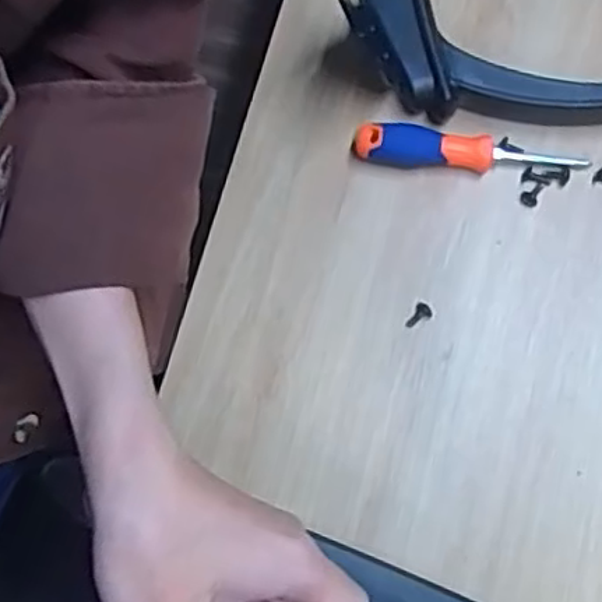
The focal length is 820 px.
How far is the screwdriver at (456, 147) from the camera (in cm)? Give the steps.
Opposite edges: (350, 145), (588, 161)
Real size across the view: about 18.8 cm
Apparent size = sqrt((588 - 350)^2 + (161 - 145)^2) = 239 px
Distance from the camera = focal length * real size / apparent size = 820 * 18.8 / 239 = 64.5 cm
